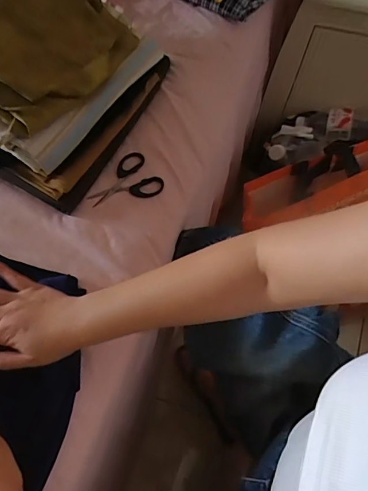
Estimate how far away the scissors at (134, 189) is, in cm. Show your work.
Opposite edges: (88, 199), (143, 155)
True size parallel to the image plane ≈ 9.9 cm
Size in pixels = √((143 − 88)² + (199 − 155)²) = 70 px
Focal length ≈ 400 px
Depth = focal length × true size ÷ size in pixels = 400 × 9.9 ÷ 70 = 56.6 cm
